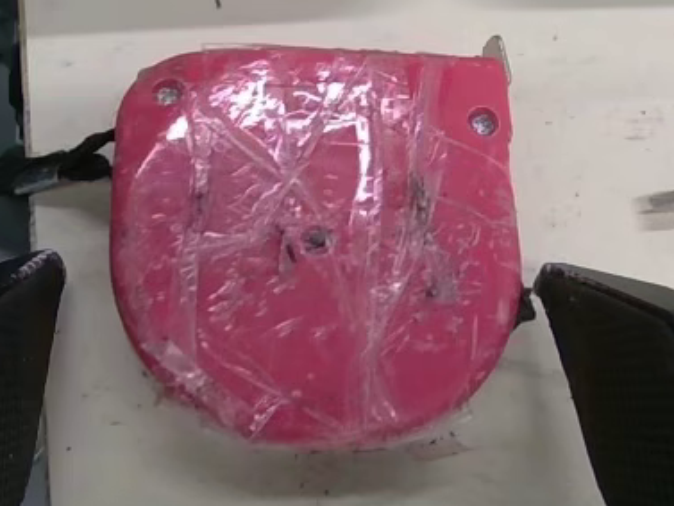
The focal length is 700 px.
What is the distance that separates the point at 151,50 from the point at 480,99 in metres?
0.053

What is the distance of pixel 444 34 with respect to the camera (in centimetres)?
12.2

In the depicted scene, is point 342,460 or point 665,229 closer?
point 342,460

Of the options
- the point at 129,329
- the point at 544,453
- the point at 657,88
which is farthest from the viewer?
the point at 657,88

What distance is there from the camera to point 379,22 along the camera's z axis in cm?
12.0

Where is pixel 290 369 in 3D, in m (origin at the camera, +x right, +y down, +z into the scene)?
(-0.006, 0.014, 0.088)

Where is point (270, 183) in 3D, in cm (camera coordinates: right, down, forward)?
(-0.9, -0.9, 9.2)

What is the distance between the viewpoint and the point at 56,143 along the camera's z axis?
105 millimetres

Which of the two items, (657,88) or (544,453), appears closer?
(544,453)

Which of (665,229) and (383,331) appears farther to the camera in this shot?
(665,229)

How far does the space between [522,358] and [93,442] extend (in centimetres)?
6.4

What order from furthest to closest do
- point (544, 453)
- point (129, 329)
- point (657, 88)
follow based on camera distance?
point (657, 88) > point (544, 453) > point (129, 329)

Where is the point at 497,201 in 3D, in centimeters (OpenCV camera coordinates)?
(2.2, -0.7, 9.8)

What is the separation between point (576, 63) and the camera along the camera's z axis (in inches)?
4.98

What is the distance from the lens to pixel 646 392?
8.1 centimetres

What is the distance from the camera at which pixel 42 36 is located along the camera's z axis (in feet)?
0.354

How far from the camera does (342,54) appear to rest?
0.330 ft

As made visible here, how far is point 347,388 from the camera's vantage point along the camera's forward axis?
8.9cm

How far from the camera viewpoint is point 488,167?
99mm

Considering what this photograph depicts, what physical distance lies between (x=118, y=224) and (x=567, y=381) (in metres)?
0.067

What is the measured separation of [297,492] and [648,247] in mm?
69
